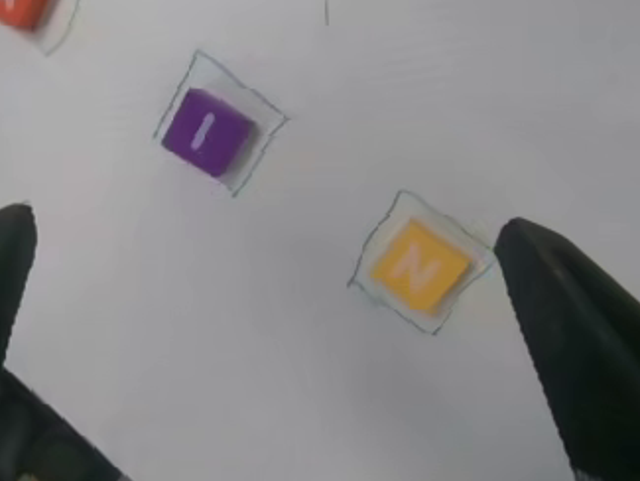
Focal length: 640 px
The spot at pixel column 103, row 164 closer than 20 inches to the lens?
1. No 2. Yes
2. Yes
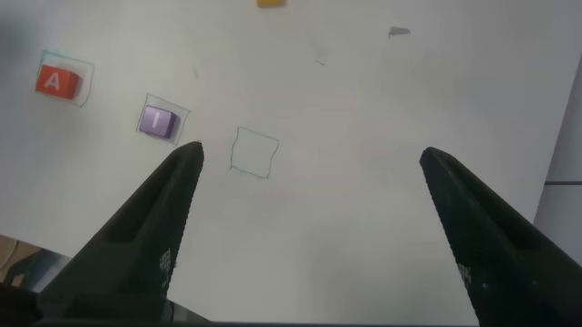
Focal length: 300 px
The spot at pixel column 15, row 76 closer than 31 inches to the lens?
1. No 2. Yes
2. Yes
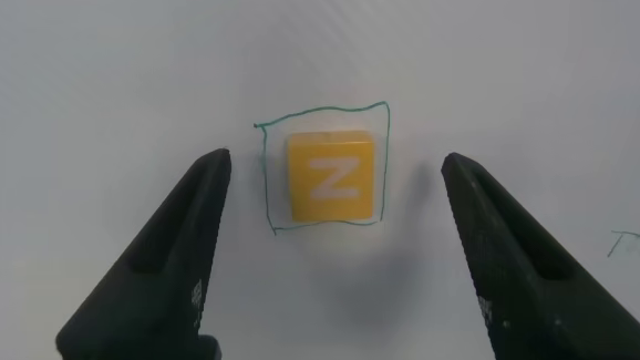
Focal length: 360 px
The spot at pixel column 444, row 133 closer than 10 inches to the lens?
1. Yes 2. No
1. Yes
